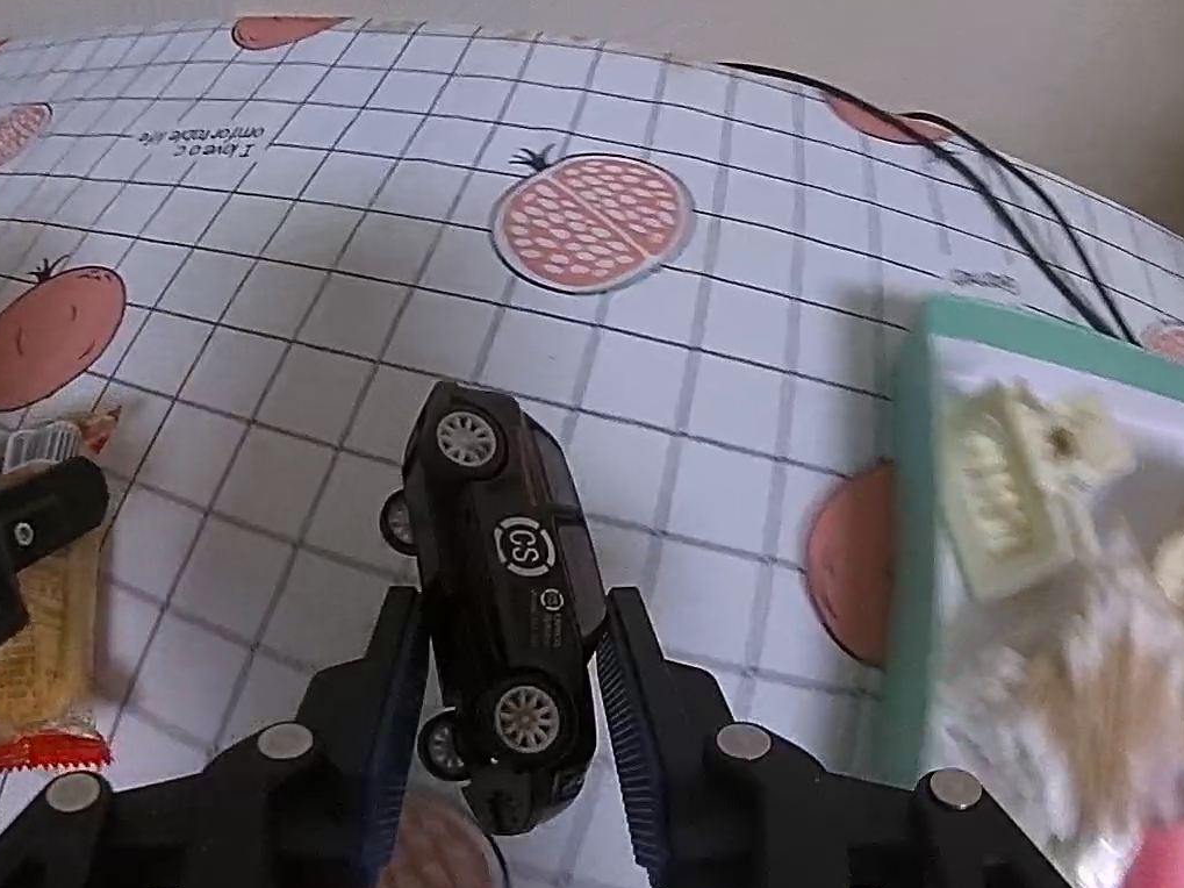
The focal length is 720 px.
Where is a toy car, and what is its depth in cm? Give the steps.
Position in the image: (488, 510)
Edges: (423, 617), (601, 587)
Size in pixels = √((601 − 423)² + (617 − 587)²) = 181 px
Physical size ≈ 2.8 cm
Depth = focal length × physical size ÷ size in pixels = 720 × 2.8 ÷ 181 = 11.1 cm
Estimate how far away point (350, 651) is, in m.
0.163
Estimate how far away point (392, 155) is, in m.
0.252
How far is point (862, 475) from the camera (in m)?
0.179
